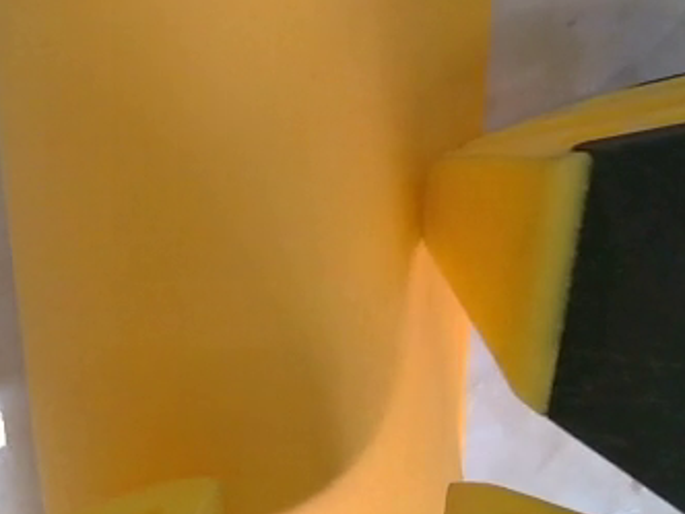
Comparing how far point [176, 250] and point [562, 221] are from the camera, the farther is point [176, 250].
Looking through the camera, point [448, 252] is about 121 millimetres away.
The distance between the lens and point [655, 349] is 88 millimetres.
